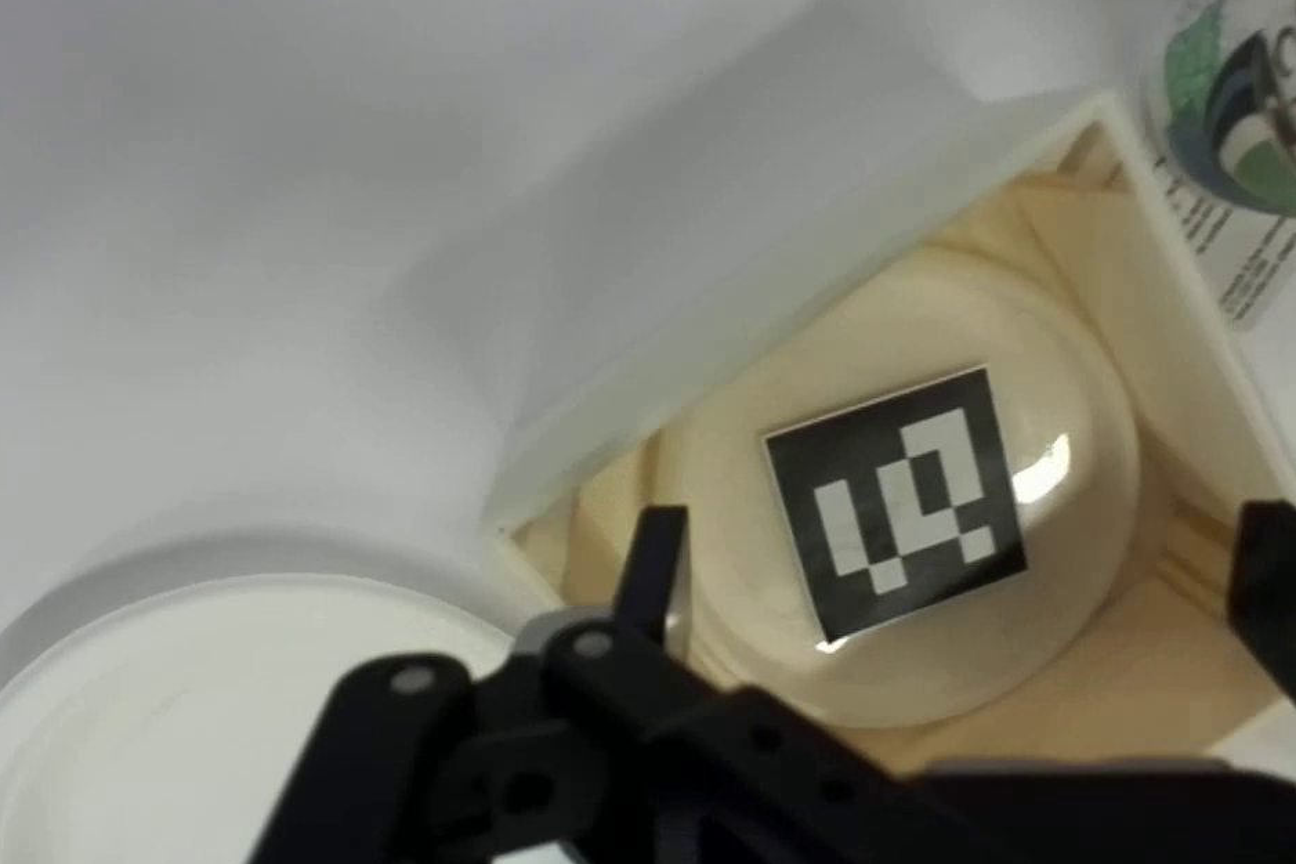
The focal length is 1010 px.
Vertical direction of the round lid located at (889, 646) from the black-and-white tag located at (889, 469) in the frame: down
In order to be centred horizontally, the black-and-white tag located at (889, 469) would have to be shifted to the left.
